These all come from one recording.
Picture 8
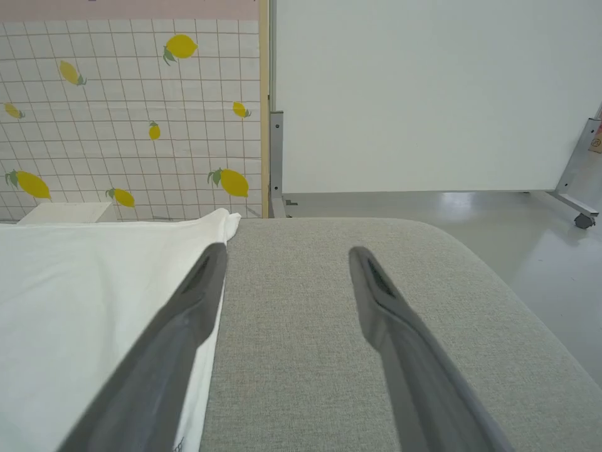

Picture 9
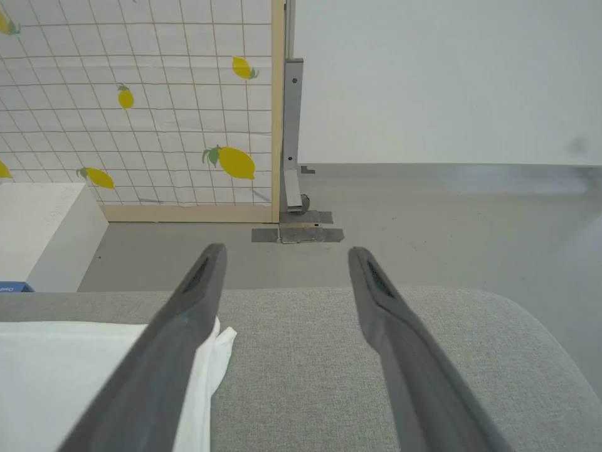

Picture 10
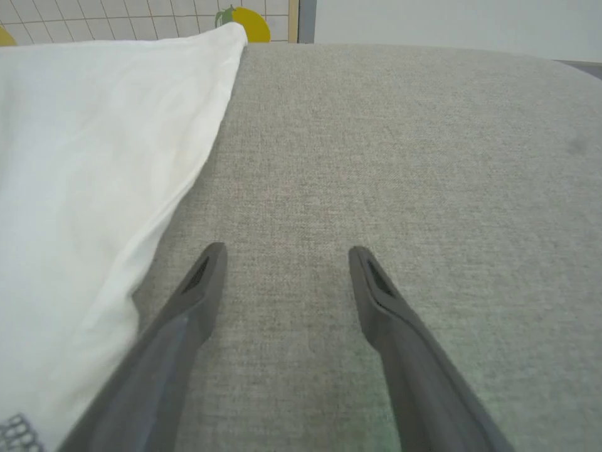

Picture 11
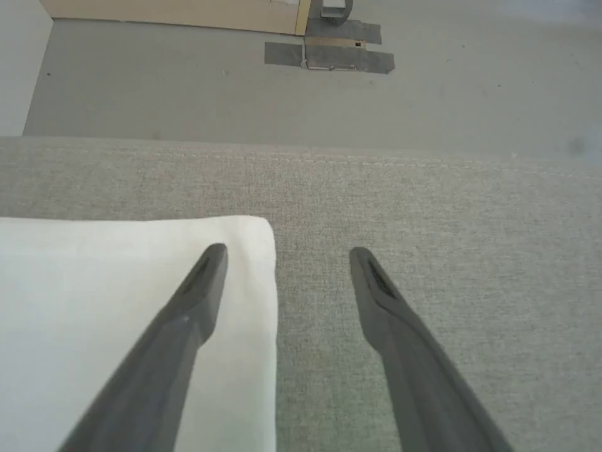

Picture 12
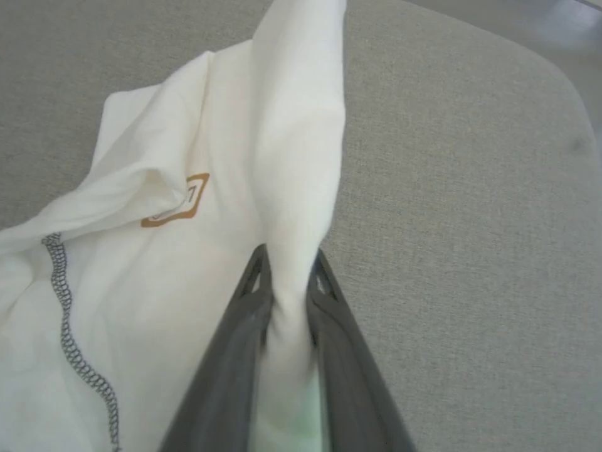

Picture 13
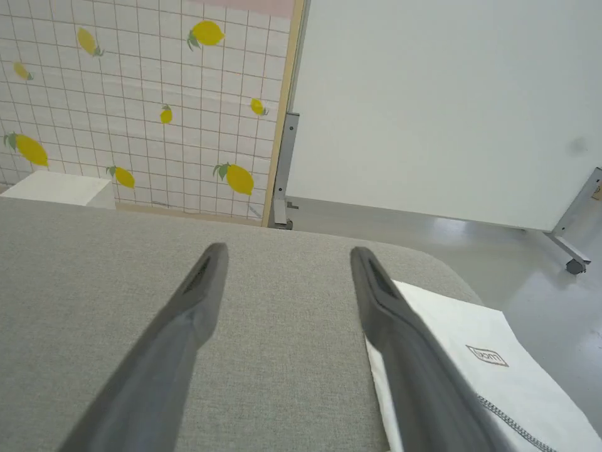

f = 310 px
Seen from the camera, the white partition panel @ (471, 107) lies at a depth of 0.981 m.
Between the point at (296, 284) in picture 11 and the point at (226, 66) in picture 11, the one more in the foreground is the point at (296, 284) in picture 11.
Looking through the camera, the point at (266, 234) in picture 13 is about 0.425 m away.
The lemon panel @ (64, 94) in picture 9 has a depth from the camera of 0.561 m.
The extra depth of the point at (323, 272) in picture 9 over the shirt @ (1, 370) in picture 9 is 0.538 m.
